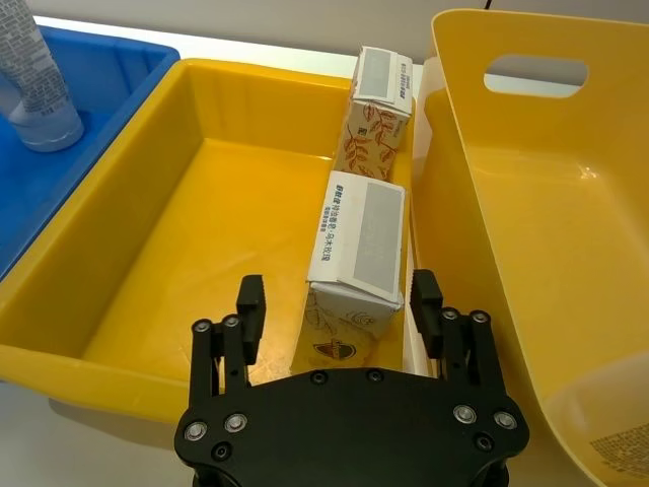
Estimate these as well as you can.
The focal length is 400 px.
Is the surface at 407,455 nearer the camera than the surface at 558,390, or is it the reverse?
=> the surface at 407,455
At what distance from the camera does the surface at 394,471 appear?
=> approximately 0.094 metres
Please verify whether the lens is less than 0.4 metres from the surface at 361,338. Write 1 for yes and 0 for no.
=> 1
